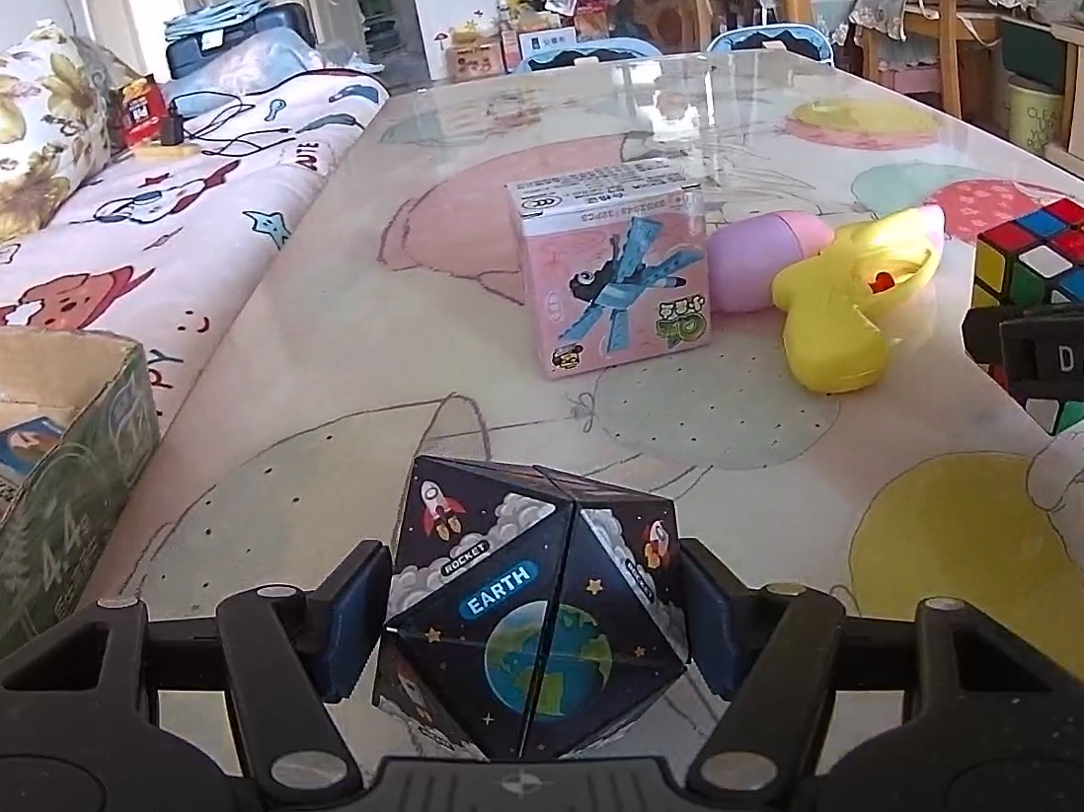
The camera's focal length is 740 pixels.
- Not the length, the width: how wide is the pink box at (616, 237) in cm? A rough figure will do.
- 6 cm, roughly.
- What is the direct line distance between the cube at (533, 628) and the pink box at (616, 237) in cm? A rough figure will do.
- Close to 16 cm.
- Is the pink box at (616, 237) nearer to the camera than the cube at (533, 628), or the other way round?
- Looks like the cube.
